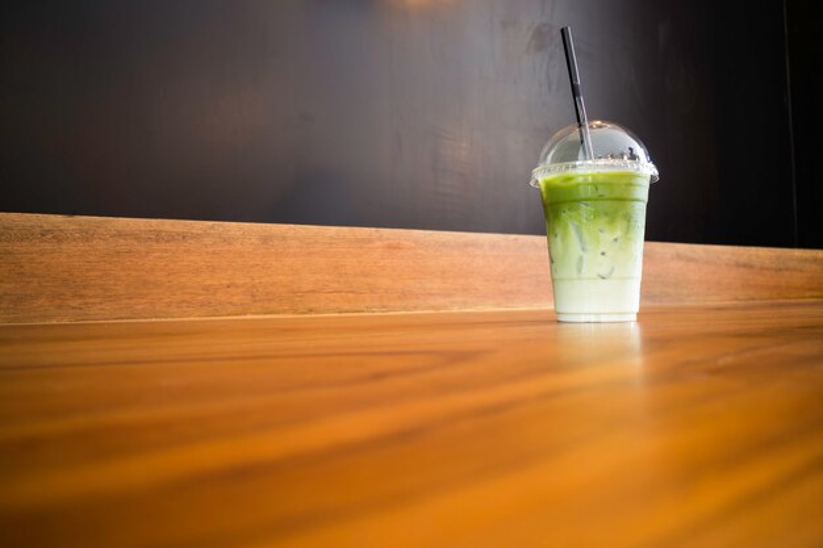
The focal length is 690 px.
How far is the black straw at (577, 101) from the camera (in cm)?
78.8
